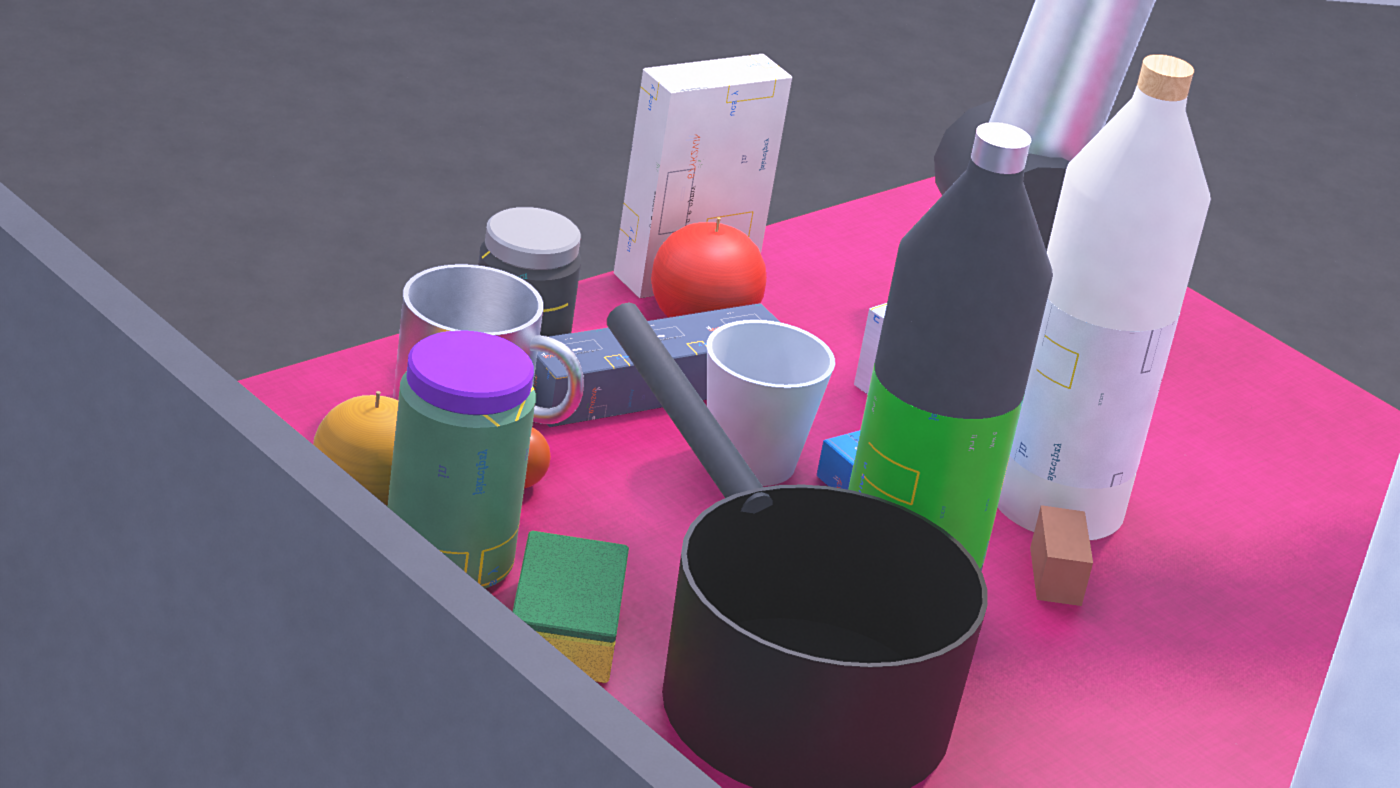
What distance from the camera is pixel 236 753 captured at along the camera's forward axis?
1.135m

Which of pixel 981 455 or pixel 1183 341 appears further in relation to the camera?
pixel 1183 341

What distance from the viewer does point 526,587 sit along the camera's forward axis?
152.9 cm

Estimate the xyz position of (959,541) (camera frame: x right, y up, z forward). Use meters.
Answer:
(0.150, -0.086, 1.569)

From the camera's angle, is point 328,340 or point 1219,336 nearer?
point 1219,336

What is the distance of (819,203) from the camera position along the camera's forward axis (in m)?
3.489

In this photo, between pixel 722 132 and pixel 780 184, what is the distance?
166.0 cm

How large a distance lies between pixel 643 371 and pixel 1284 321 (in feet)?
6.375

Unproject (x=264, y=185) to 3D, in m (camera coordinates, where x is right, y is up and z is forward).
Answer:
(-0.533, 0.255, 3.313)

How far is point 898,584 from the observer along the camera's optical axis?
1.563m

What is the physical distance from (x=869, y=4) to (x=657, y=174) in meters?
2.288

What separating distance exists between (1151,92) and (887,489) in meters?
0.283

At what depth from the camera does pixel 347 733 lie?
1061mm

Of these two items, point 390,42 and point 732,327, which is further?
point 390,42

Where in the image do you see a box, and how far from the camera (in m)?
(700,155), 1.864 m

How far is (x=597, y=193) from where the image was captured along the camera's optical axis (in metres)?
3.423

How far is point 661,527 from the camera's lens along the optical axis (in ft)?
5.457

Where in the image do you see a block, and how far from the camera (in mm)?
[1061, 555], 1642 mm

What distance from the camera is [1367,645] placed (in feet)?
3.718
